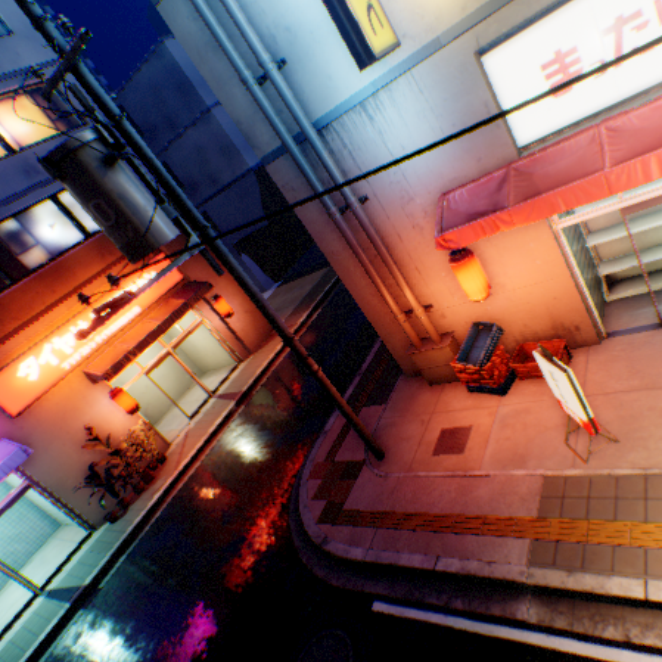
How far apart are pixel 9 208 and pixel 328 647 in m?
14.6

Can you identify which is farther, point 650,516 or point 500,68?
point 500,68

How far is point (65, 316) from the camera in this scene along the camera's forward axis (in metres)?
15.6

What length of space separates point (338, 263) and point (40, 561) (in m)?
13.6

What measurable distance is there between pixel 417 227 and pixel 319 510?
5777 millimetres

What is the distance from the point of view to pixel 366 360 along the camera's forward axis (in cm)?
1329

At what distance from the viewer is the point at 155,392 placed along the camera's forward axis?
20.0 metres

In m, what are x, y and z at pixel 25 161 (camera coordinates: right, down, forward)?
(-9.10, -5.11, 15.27)

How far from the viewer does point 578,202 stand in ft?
19.8

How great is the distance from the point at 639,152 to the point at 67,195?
16734mm

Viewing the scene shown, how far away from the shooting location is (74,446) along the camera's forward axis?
14786mm

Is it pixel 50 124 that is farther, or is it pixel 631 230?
pixel 50 124

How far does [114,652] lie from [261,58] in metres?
11.6

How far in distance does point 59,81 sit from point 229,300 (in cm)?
1272

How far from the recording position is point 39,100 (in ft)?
54.3

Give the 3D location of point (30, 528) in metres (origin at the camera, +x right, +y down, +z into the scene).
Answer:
(-9.62, 6.42, 16.24)

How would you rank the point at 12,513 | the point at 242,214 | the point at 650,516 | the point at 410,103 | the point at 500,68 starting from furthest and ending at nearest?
the point at 242,214
the point at 12,513
the point at 410,103
the point at 500,68
the point at 650,516

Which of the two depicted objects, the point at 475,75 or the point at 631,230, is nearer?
the point at 475,75

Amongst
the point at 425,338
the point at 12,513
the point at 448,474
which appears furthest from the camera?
the point at 12,513

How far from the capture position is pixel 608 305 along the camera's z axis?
352 inches

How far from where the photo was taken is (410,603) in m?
6.74

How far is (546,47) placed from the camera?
616cm

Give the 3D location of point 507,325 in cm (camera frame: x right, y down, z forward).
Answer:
(350, -11, 895)
